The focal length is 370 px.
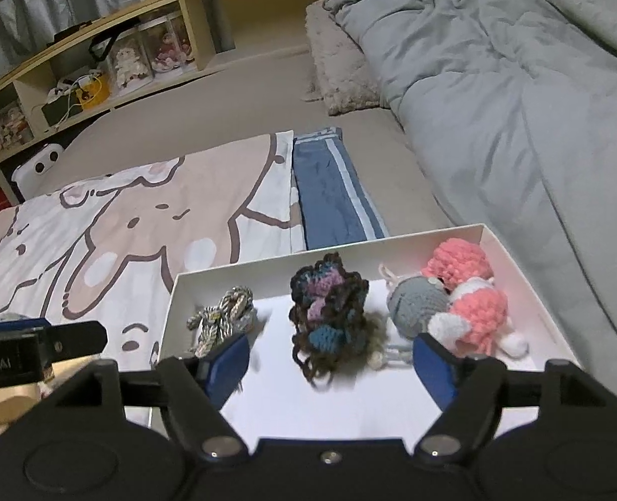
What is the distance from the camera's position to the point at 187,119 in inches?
32.19

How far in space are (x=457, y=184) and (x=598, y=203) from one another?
0.181 meters

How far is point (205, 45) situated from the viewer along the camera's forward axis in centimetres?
106.3

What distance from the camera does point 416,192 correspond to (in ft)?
1.592

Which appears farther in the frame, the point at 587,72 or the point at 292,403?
the point at 587,72

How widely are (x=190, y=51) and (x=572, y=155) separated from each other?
1121 mm

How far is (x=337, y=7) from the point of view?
2.178ft

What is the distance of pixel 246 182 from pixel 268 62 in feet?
2.074

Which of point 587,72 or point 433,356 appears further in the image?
point 587,72

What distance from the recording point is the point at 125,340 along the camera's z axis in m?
0.372

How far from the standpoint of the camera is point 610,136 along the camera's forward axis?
0.806 feet

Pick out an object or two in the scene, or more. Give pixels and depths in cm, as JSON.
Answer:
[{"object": "white box", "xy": [520, 296], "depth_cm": 29.1}]

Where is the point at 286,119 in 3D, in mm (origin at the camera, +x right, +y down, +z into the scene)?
(-46, -267, 731)

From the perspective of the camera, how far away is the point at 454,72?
19.00 inches

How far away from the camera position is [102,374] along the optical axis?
79mm

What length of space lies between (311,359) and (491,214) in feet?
0.774

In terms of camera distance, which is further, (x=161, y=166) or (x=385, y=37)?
(x=161, y=166)

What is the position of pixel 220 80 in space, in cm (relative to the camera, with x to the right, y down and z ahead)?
(-25.5, -48.1, 96.2)
